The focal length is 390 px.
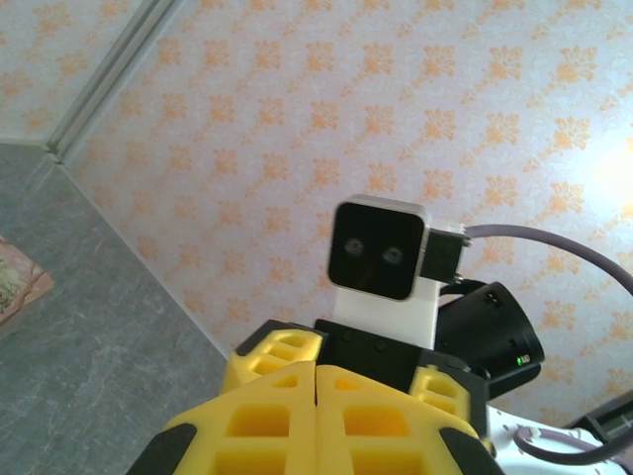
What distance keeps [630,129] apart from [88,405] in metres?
0.809

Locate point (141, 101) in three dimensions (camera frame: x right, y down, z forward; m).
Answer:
(-0.321, -0.259, 0.731)

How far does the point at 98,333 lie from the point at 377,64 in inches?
22.76

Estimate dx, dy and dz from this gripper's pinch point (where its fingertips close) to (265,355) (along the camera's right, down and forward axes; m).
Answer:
(-0.018, 0.009, 0.051)

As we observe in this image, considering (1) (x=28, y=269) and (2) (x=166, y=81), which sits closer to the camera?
(1) (x=28, y=269)

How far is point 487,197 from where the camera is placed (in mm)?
614

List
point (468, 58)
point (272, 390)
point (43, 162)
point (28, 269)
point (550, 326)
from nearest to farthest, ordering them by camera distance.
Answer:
point (272, 390) < point (28, 269) < point (468, 58) < point (550, 326) < point (43, 162)

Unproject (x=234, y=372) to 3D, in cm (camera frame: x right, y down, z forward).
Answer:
(-2.6, 4.5, 13.2)

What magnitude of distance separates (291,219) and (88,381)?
1.277ft

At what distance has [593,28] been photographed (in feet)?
1.781

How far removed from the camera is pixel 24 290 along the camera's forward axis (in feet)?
1.315

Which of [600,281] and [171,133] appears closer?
[600,281]

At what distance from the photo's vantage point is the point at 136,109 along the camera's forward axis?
2.417 feet

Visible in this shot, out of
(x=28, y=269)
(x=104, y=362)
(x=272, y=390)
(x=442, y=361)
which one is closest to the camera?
(x=272, y=390)

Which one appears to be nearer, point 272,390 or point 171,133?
point 272,390

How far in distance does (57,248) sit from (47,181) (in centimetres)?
15.5

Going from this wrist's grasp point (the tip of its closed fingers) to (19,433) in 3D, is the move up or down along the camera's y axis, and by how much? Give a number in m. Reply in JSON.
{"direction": "down", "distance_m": 0.162}

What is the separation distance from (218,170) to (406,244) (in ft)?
1.971

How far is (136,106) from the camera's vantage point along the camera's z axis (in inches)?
28.97

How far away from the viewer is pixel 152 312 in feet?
2.089

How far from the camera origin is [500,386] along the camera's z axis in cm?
23.8

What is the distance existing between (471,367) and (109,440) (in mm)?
427

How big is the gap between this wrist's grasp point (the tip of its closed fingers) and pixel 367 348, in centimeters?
8.8

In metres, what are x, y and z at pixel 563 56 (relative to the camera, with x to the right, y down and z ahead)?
(0.364, -0.262, 0.557)

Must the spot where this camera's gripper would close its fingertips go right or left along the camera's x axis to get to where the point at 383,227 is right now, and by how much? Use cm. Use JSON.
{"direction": "right", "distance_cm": 3.1}

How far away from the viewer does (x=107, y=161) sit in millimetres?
773

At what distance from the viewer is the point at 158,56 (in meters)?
0.708
